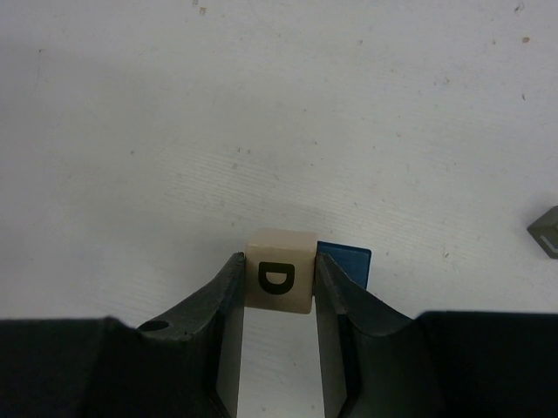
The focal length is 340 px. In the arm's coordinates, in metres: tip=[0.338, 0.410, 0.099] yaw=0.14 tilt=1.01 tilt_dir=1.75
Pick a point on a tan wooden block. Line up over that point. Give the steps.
Tan wooden block: at (280, 256)
Going straight down, the gripper lands at: (282, 255)
Gap right in the picture: about -0.001 m
Gap up in the picture: about -0.001 m
Picture right, in the arm's axes = (cos(yaw), sin(yaw)) = (cos(0.14), sin(0.14)) = (0.990, 0.140)
Picture up, in the arm's axes = (-sin(yaw), cos(yaw)) = (-0.140, 0.990)
Move = gap right * picture right + gap up * picture up = -0.001 * (0.990, 0.140) + (-0.001) * (-0.140, 0.990) = (-0.001, -0.001) m
New position = tip + move = (0.338, 0.410) + (-0.001, -0.001) = (0.337, 0.409) m
Length of the move = sqrt((-0.001)^2 + (-0.001)^2) = 0.001 m
Lined up before moving (within 0.02 m)? 0.001 < 0.02, so yes
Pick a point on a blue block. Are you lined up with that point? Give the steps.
Blue block: at (353, 259)
Going straight down, the gripper lands at: (282, 255)
Gap right in the picture: about 0.034 m
Gap up in the picture: about -0.002 m
Picture right, in the arm's axes = (cos(yaw), sin(yaw)) = (cos(0.14), sin(0.14)) = (0.990, 0.140)
Picture up, in the arm's axes = (-sin(yaw), cos(yaw)) = (-0.140, 0.990)
Move = gap right * picture right + gap up * picture up = 0.034 * (0.990, 0.140) + (-0.002) * (-0.140, 0.990) = (0.034, 0.003) m
New position = tip + move = (0.338, 0.410) + (0.034, 0.003) = (0.372, 0.413) m
Length of the move = sqrt(0.034^2 + 0.003^2) = 0.034 m
Lined up (within 0.02 m)? 0.034 >= 0.02, so no
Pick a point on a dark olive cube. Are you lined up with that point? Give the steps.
Dark olive cube: at (543, 230)
Going straight down, the gripper lands at: (282, 255)
Gap right in the picture: about 0.173 m
Gap up in the picture: about 0.018 m
Picture right, in the arm's axes = (cos(yaw), sin(yaw)) = (cos(0.14), sin(0.14)) = (0.990, 0.140)
Picture up, in the arm's axes = (-sin(yaw), cos(yaw)) = (-0.140, 0.990)
Move = gap right * picture right + gap up * picture up = 0.173 * (0.990, 0.140) + 0.018 * (-0.140, 0.990) = (0.169, 0.042) m
New position = tip + move = (0.338, 0.410) + (0.169, 0.042) = (0.507, 0.452) m
Length of the move = sqrt(0.169^2 + 0.042^2) = 0.174 m
Lined up (within 0.02 m)? 0.174 >= 0.02, so no
